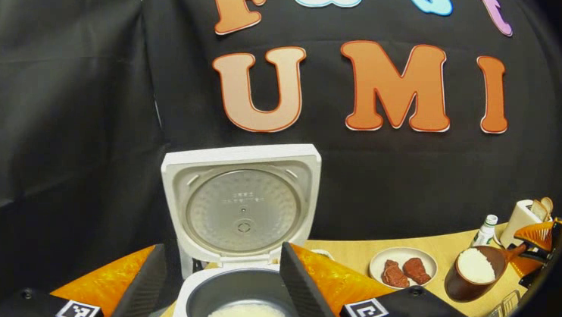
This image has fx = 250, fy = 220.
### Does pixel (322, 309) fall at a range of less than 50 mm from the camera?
Nope.

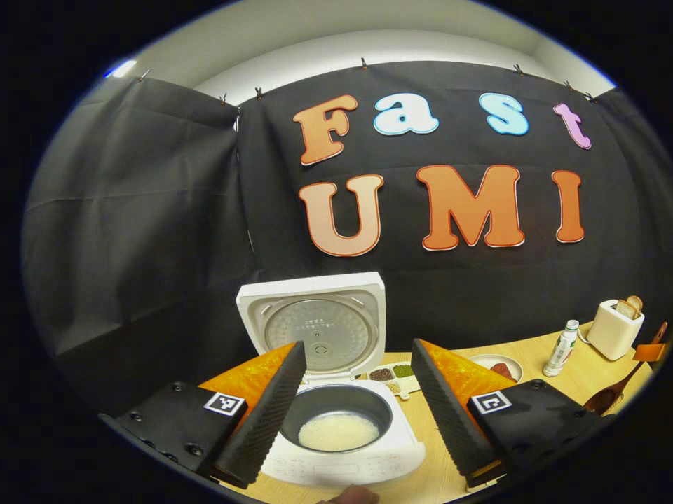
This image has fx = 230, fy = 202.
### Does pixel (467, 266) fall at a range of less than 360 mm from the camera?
Nope.

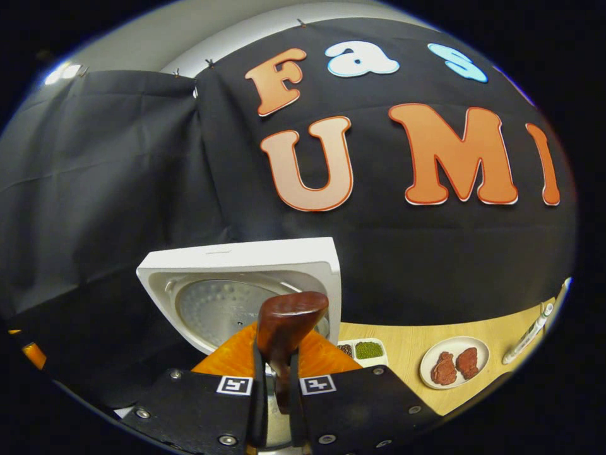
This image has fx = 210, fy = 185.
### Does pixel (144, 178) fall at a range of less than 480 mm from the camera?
Nope.

